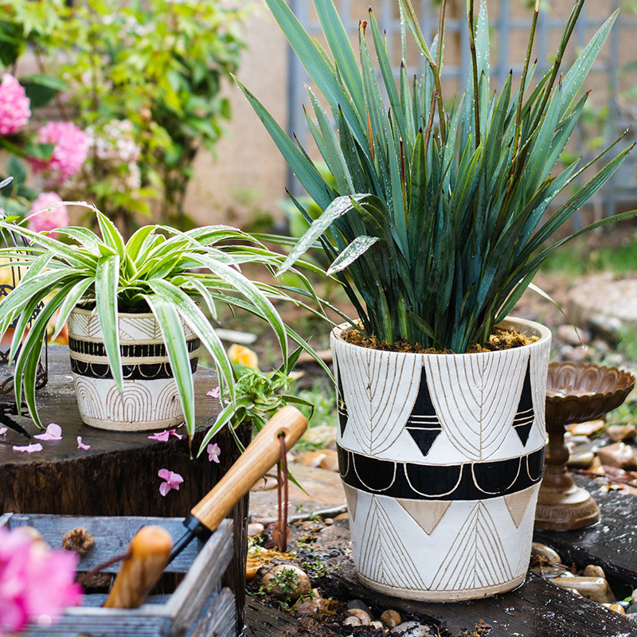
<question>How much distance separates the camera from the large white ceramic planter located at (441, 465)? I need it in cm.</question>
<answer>around 107.9 cm</answer>
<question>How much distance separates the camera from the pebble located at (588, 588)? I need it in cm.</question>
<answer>around 121.1 cm</answer>
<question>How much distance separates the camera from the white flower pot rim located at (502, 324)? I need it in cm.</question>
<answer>around 122.3 cm</answer>
